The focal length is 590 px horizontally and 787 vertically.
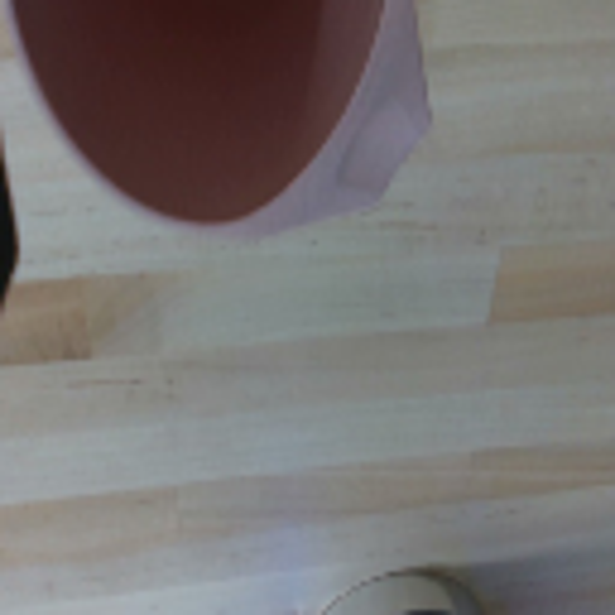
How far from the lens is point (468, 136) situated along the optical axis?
25.3 cm

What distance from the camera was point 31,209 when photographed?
0.805 feet

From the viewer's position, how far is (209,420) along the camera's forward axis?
1.021 feet

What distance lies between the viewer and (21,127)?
0.229 m

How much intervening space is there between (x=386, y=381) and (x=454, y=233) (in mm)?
72

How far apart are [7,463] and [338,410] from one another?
173mm

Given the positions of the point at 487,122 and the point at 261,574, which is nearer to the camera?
the point at 487,122

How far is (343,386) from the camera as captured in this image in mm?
312

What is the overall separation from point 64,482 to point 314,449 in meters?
0.134

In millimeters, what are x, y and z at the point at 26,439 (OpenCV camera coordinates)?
(-142, 51, 302)

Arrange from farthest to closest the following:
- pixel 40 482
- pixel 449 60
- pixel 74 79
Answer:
pixel 40 482 → pixel 449 60 → pixel 74 79

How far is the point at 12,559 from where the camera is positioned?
34.3 cm

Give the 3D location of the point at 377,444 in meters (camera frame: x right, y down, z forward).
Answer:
(0.039, 0.058, 0.334)

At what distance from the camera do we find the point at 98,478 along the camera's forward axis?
1.053 feet

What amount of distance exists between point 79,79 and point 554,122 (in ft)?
0.638

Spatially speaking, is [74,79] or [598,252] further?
[598,252]

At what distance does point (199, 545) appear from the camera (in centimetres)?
35.6

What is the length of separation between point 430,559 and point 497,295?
16.0 centimetres

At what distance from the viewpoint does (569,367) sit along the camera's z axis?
0.324m

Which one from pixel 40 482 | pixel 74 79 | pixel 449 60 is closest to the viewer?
pixel 74 79

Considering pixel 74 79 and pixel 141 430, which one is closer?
pixel 74 79

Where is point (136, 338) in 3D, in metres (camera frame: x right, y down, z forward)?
(-0.081, 0.012, 0.281)

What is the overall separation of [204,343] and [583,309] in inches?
7.57
